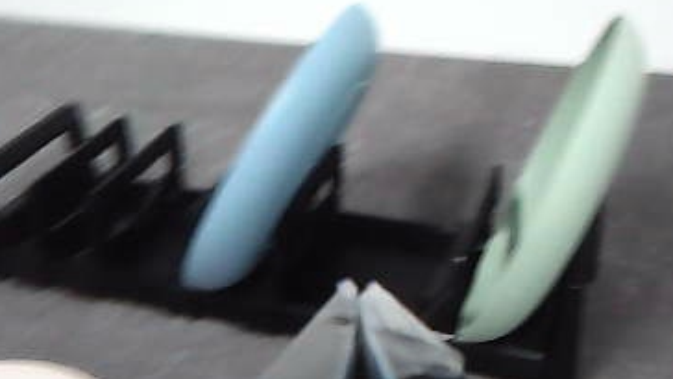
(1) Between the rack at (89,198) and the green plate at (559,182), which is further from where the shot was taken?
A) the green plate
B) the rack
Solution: B
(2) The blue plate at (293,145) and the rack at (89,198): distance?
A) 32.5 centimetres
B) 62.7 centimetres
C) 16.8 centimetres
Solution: C
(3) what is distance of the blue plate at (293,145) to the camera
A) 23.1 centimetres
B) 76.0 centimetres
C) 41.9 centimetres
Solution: C
